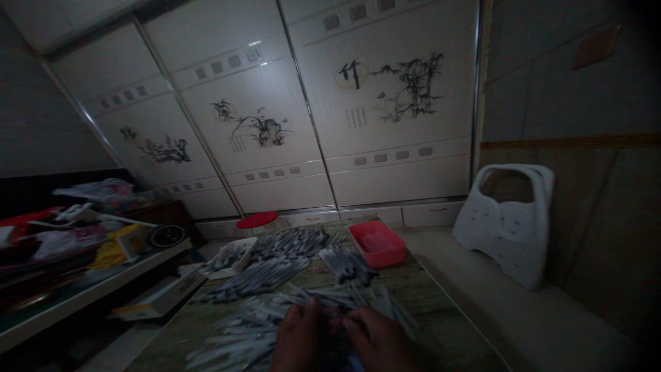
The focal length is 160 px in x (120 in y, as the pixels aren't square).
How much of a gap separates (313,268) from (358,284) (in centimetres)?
16.2

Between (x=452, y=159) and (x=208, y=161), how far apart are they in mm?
2065

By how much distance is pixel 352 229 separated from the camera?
59.9cm

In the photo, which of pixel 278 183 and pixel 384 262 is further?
pixel 278 183

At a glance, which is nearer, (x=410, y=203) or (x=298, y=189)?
(x=410, y=203)

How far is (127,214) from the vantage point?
1.53 meters

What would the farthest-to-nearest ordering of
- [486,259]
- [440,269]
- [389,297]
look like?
[486,259] → [440,269] → [389,297]

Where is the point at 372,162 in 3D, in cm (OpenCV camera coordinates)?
(30.2, -28.6, 123.1)

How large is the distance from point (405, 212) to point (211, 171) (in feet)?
6.19

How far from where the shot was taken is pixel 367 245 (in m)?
0.60

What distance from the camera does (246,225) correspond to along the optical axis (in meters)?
1.24

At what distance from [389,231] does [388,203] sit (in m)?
0.82

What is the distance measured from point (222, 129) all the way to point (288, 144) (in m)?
0.59

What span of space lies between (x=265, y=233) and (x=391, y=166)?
1020 mm

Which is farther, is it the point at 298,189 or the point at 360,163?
the point at 298,189

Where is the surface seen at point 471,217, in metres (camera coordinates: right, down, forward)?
(0.879, 0.220, 1.043)

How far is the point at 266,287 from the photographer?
47.2 centimetres

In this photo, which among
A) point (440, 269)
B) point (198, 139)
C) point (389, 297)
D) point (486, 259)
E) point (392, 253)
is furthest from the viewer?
point (198, 139)

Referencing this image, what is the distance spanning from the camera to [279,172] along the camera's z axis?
1479 millimetres

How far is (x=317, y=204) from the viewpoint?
1507 millimetres

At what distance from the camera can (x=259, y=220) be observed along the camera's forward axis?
1.28 metres

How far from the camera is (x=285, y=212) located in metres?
1.69

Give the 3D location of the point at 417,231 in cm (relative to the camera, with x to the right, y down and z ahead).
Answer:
(70.8, 44.7, 135.9)
